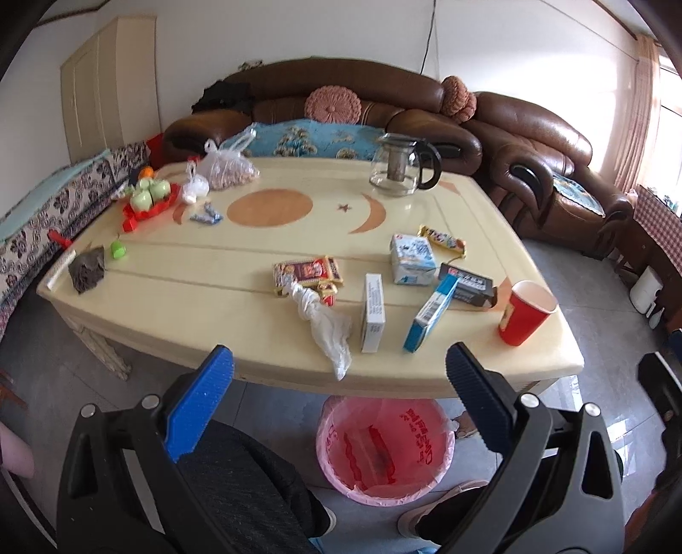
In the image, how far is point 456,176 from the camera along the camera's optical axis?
2.808ft

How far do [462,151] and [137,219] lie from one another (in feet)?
4.529

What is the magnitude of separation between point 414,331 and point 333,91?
1672 millimetres

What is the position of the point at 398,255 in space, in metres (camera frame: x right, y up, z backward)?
(0.090, 0.029, -0.409)

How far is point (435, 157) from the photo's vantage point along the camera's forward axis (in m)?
0.599

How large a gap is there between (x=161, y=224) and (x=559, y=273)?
191.7 centimetres

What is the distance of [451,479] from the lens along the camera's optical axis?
51.6 cm

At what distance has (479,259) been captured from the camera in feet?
1.598

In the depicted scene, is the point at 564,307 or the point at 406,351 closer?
the point at 406,351

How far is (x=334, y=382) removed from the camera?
31.4 cm

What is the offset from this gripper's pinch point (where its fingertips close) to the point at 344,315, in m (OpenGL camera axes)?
(0.005, -0.023, -0.227)

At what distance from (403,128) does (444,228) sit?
2.899 ft

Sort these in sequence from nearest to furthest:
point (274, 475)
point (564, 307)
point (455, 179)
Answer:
1. point (274, 475)
2. point (455, 179)
3. point (564, 307)

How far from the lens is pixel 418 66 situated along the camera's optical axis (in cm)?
149.0

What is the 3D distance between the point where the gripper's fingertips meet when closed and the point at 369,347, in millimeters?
197

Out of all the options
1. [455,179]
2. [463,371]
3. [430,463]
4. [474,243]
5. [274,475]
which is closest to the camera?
[463,371]

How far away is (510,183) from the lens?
1.174 m

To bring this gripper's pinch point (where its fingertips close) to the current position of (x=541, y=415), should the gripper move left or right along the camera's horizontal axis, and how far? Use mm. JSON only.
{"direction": "right", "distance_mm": 62}

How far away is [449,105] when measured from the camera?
146.6 cm

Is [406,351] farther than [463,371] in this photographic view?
Yes

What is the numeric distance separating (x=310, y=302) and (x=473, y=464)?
698 millimetres

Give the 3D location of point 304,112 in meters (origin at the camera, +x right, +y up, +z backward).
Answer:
(-0.243, 1.053, -1.463)

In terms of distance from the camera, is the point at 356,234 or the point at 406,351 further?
the point at 356,234

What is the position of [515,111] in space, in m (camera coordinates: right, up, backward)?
(1.325, 1.238, -1.368)

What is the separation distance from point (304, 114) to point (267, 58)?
78.5cm

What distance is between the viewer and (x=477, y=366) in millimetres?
86

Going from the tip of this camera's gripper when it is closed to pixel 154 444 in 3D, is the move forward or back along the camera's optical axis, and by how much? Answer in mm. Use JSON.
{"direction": "back", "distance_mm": 84}
